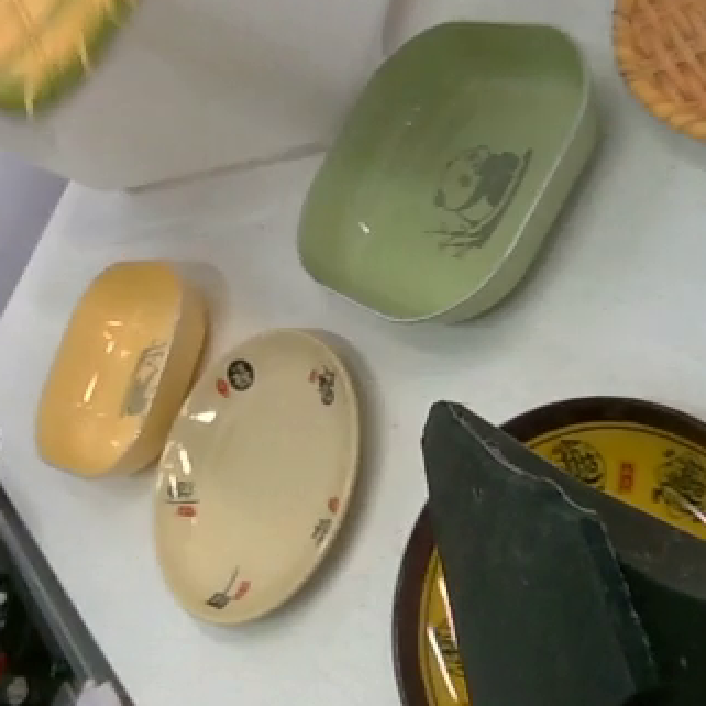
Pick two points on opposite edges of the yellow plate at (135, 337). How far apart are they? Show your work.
Real size ≈ 14.5 cm
Edge pixels: (81, 473), (164, 265)
Apparent size = √((164 − 81)² + (473 − 265)²) = 224 px
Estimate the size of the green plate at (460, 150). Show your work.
Real size ≈ 14.3 cm
Edge pixels: (374, 308), (529, 27)
Apparent size = √((529 − 374)² + (308 − 27)²) = 321 px
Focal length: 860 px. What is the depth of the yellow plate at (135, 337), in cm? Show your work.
Depth = focal length × real size / apparent size = 860 × 14.5 / 224 = 55.7 cm
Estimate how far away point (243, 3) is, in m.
0.41
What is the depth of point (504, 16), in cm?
43.9
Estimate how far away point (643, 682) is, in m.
0.07
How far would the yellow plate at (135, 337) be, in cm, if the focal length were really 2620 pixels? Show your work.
Depth = focal length × real size / apparent size = 2620 × 14.5 / 224 = 169.6 cm
